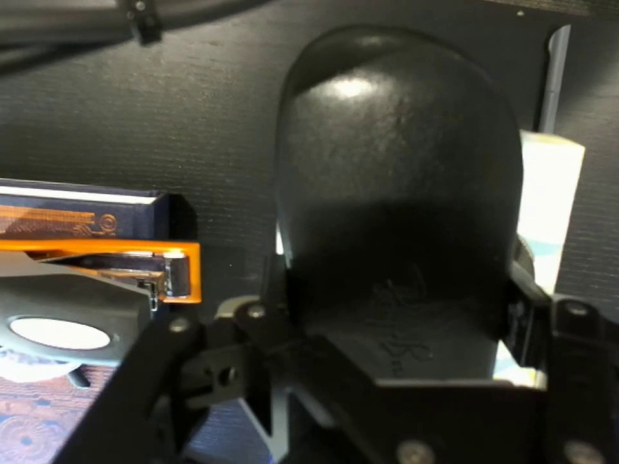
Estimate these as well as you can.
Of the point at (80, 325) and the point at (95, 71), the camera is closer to the point at (80, 325).
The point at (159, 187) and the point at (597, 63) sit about 0.279 m from each other.
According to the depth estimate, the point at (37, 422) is 0.295 m from the camera.
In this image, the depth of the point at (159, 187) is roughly 0.305 m.
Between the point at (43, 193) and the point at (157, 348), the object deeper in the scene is the point at (43, 193).
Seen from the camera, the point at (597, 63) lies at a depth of 0.286 m.
